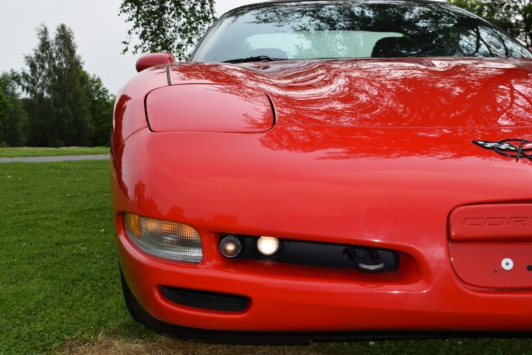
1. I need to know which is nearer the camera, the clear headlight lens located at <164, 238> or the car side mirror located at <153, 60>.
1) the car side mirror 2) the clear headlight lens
2)
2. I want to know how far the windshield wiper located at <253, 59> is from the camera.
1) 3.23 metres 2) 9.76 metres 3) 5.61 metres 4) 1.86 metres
1)
